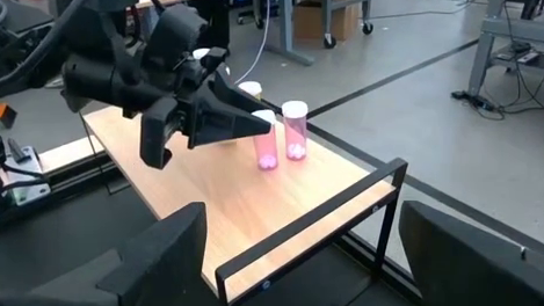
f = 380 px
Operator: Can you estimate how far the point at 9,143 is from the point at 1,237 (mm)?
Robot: Best guess: 225 mm.
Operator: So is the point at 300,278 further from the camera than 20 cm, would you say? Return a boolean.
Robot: True
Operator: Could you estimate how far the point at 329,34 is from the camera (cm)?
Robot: It's roughly 355.0 cm from the lens.
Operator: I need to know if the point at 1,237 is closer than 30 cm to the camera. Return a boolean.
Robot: False
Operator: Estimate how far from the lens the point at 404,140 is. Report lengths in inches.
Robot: 89.4 in, roughly.
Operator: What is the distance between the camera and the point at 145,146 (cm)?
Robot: Close to 30.9 cm.
